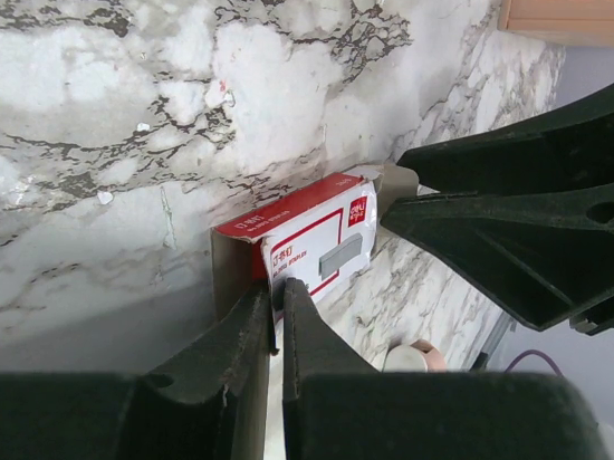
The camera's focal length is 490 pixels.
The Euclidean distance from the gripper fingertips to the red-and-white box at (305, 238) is 1.8 cm.
